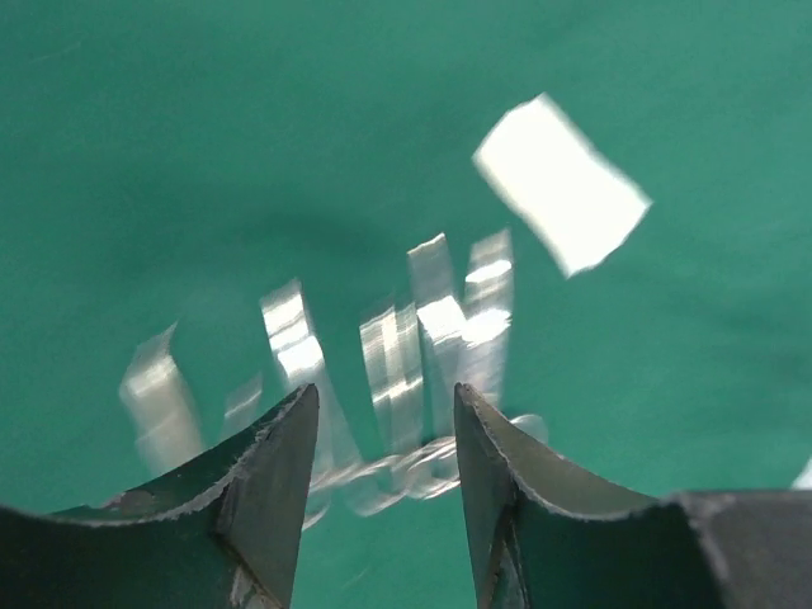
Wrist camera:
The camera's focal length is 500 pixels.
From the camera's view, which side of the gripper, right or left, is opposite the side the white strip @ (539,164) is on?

left

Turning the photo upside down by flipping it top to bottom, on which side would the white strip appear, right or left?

right

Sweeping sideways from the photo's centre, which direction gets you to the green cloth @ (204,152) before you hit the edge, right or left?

left

